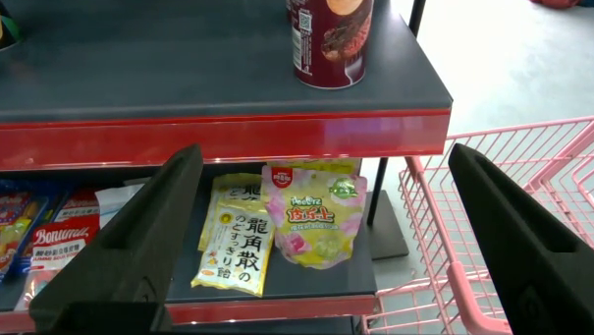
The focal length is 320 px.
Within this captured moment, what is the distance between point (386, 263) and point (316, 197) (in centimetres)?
81.0

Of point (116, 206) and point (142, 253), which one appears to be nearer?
point (142, 253)

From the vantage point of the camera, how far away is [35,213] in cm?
66.5

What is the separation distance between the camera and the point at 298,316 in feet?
2.089

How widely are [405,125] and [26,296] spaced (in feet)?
2.287

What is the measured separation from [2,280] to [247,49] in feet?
2.079

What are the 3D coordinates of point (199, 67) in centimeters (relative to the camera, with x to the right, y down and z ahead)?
(-9.6, -9.9, 31.7)

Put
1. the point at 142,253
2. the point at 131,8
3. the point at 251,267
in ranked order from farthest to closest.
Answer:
the point at 251,267
the point at 131,8
the point at 142,253

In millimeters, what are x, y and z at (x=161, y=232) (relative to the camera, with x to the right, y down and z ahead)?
(-37, 18, 88)

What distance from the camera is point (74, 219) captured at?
0.645 meters

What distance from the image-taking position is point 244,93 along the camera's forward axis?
280 millimetres

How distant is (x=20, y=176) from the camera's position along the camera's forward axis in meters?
0.717

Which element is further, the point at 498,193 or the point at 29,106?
the point at 29,106

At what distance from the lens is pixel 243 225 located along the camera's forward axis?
0.678 meters

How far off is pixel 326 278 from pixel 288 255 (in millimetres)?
90

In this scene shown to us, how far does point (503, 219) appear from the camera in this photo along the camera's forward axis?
3.49 inches

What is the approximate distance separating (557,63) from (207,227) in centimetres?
240.6

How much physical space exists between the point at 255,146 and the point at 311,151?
0.159 ft

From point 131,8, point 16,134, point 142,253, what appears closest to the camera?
point 142,253

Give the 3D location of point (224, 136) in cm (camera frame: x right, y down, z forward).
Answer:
(-6.0, -2.6, 26.6)

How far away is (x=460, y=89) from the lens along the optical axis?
186.8 centimetres

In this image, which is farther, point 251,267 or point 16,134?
point 251,267

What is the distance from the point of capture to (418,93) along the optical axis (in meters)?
0.288
